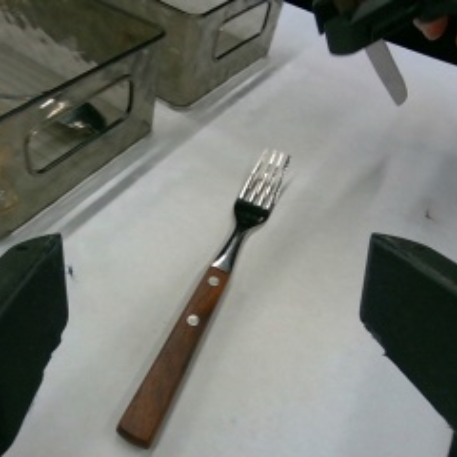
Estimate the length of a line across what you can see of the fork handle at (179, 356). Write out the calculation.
Real span ≈ 1.4 cm
Opposite edges: (162, 348), (190, 362)
Span in pixels = √((190 − 162)² + (362 − 348)²) = 31 px
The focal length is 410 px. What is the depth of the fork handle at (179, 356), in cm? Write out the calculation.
Depth = focal length × real span ÷ span in pixels = 410 × 1.4 ÷ 31 = 18.5 cm
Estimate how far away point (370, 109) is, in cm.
37.6
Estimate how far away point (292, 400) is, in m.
0.20
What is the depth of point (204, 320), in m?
0.21
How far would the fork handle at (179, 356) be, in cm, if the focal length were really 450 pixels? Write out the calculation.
Depth = focal length × real span ÷ span in pixels = 450 × 1.4 ÷ 31 = 20.3 cm
